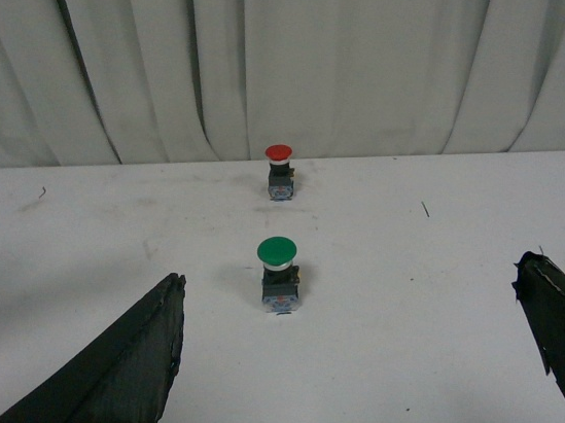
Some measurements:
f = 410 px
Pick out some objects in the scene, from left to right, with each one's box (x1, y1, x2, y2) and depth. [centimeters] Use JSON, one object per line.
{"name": "green push button", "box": [257, 237, 296, 268], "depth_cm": 39.2}
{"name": "red push button", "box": [266, 144, 292, 162], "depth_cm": 57.2}

